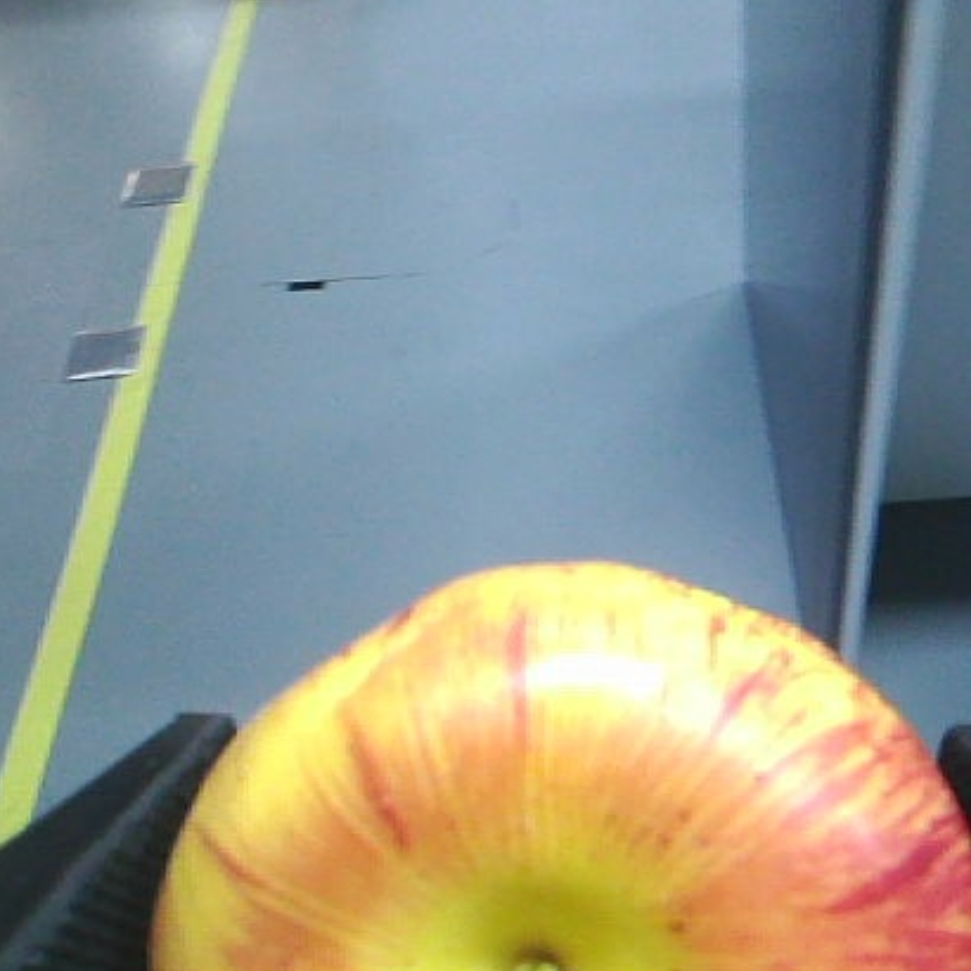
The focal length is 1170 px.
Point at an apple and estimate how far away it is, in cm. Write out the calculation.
Pixel: (583, 846)
Edges: (178, 839), (969, 839)
Size in pixels = 969 - 178 = 791 px
Actual size ≈ 6.9 cm
Distance = focal length × actual size / size in pixels = 1170 × 6.9 / 791 = 10.2 cm
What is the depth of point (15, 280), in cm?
206.1
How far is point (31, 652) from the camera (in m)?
1.57
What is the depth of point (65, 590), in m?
1.63
